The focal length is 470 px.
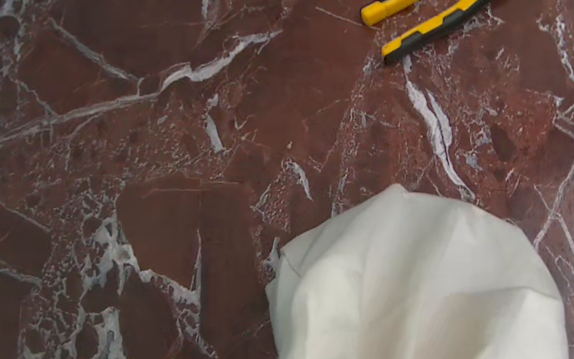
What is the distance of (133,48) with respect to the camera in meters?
0.46

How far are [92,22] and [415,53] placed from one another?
30.4 centimetres

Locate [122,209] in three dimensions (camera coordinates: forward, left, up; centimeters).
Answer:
(41.1, 13.0, -2.5)

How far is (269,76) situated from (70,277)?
0.22 metres

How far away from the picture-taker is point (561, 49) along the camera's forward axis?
34.1 centimetres

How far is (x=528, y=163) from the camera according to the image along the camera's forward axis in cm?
32.2

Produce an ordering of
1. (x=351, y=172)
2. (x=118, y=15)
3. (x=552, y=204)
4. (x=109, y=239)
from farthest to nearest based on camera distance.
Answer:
(x=118, y=15) → (x=109, y=239) → (x=351, y=172) → (x=552, y=204)

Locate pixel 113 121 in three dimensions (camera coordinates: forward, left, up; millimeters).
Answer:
(442, 145, 45)

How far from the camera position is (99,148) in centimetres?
43.7

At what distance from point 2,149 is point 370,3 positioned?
34.7cm

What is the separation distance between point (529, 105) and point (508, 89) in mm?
20

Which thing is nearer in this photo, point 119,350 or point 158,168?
point 119,350

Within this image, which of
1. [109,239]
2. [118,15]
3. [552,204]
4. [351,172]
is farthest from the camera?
[118,15]

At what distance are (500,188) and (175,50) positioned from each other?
0.30 m

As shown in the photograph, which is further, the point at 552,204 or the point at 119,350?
the point at 119,350

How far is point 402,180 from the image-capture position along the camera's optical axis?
347 millimetres

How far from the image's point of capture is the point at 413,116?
360mm

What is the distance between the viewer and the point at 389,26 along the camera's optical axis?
0.39m

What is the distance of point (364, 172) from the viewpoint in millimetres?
358

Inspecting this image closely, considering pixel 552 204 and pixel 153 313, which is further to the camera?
pixel 153 313

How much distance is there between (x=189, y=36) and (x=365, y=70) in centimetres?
16.4

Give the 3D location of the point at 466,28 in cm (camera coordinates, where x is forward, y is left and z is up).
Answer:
(37.0, -14.7, 11.3)

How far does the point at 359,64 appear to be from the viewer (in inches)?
15.28
